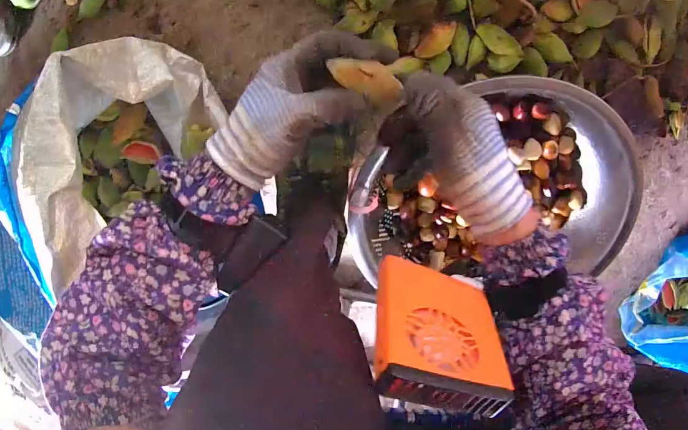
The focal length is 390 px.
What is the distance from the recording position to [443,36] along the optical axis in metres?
0.375

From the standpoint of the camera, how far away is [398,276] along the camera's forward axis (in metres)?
0.257

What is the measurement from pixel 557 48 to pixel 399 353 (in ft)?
1.279

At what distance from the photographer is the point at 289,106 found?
0.248 m

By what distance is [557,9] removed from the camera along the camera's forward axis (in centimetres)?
34.0

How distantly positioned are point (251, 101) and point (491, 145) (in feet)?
0.549

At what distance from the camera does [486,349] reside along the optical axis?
22.5 centimetres

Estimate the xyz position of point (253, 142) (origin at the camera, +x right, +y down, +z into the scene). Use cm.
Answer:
(-6.2, -4.9, 25.3)

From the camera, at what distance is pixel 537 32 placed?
0.363 metres

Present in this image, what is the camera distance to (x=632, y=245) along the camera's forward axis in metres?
0.557

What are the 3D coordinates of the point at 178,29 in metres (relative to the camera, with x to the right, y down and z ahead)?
(-0.203, -0.222, 0.396)

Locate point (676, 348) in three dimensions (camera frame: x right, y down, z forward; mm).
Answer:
(661, 280, 517)

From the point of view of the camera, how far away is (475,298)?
26.7 centimetres

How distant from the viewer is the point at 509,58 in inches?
14.77
